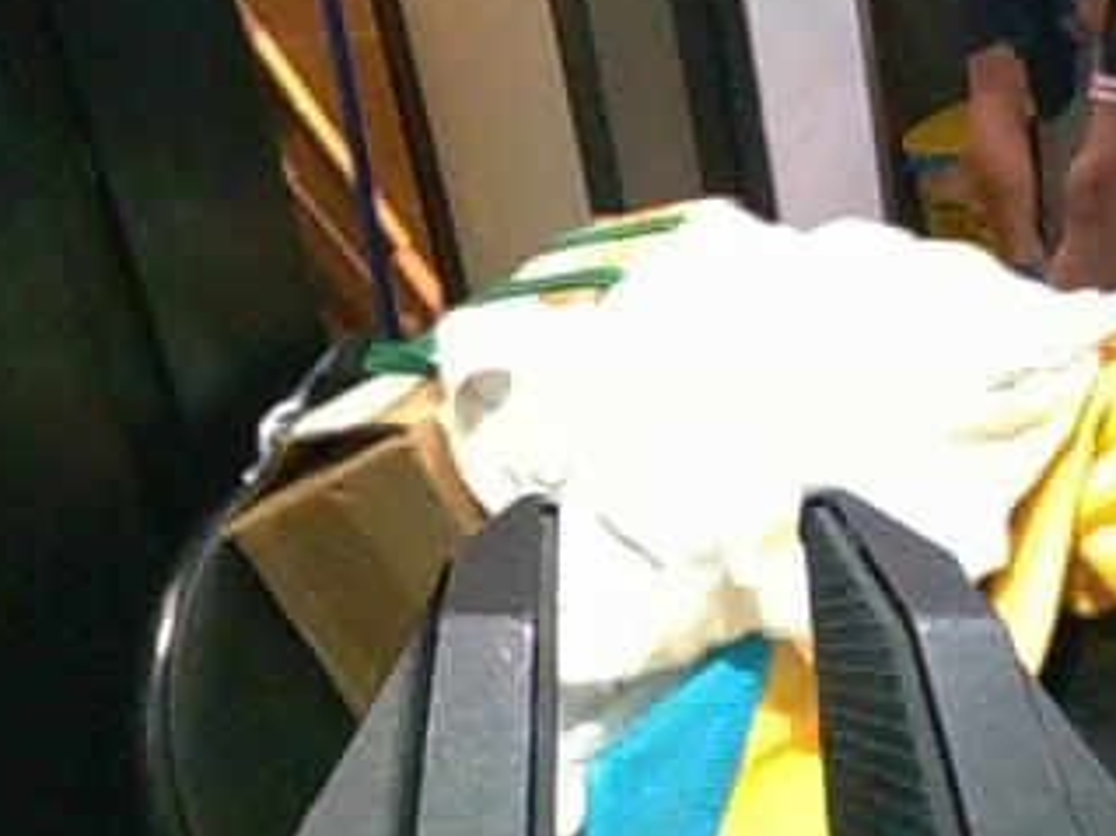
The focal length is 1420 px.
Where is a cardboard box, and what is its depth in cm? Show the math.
Position in the image: (355, 522)
Opposite edges: (295, 624), (436, 402)
Apparent size = √((436 - 295)² + (624 - 402)²) = 263 px
Actual size ≈ 8.9 cm
Distance = focal length · actual size / apparent size = 1420 · 8.9 / 263 = 48.1 cm
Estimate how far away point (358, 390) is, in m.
0.52
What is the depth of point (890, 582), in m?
0.09
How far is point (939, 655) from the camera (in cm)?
8.6
